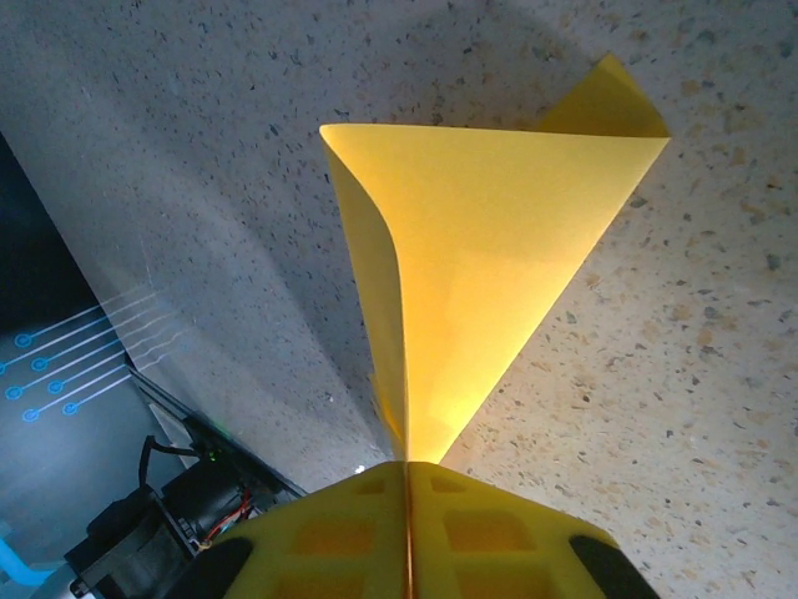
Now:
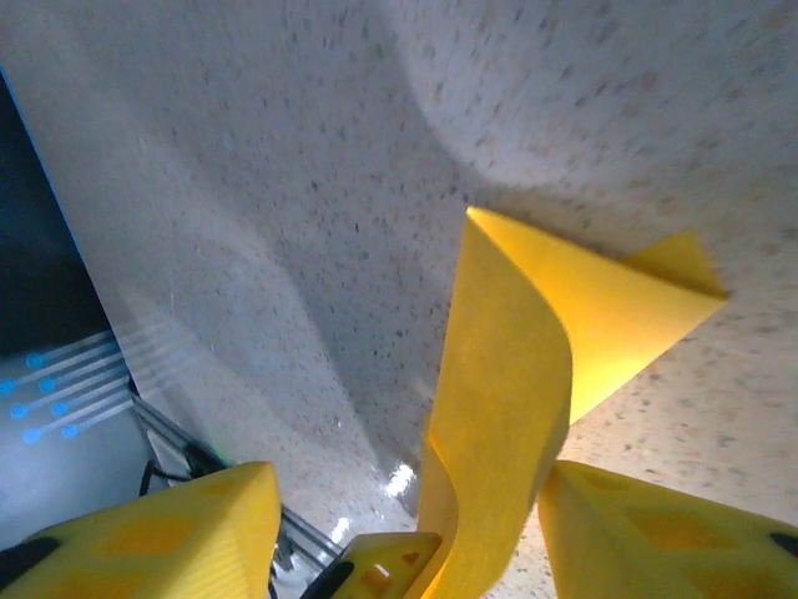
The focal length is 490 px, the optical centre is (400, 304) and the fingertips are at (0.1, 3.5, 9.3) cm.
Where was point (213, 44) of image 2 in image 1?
out of view
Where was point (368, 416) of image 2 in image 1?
[361, 391]
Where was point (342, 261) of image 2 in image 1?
[314, 219]
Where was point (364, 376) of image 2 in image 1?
[353, 349]
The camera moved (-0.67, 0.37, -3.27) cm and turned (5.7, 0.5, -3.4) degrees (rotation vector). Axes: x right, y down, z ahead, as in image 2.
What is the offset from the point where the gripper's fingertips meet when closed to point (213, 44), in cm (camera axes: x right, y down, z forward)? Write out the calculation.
Same point in image 1: out of view, so can't triangulate
Depth ≈ 22.9 cm
Right of the camera ≈ -8.9 cm
Down from the camera ≈ -12.3 cm
Offset = (right, down, depth) − fingertips = (-8.9, -12.3, 22.9) − (0.1, 3.5, 9.3) = (-9.0, -15.8, 13.6) cm
If I closed now, would that point be between the fingertips? no
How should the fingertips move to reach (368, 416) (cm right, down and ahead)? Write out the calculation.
Same point in image 1: (361, 391)
Lens distortion: small
With the camera's turn undone = (361, 391) rotated by (-5.7, -0.5, 3.4) degrees = (349, 440)
Parallax in y = 440 − 416 = 24 px
Pixels from centre = 440 − 304 = 136 px
Depth = (focal length × move down − pixels from centre × move ahead) / parallax = (490 × 0.37 − 136 × (-3.27)) / 24 = (181.3 − (-444.72)) / 24 = 626.02 / 24 = 26.1 cm
Right of the camera = (x − centre x) × depth / focal length = (368 − 400) × 26.1 / 490 = -1.7 cm
Down from the camera = (y − centre y) × depth / focal length = (416 − 304) × 26.1 / 490 = 6.0 cm
Offset = (right, down, depth) − fingertips = (-1.7, 6.0, 26.1) − (0.1, 3.5, 9.3) = (-1.8, 2.5, 16.8) cm
If I closed now, would that point be between the fingertips? no
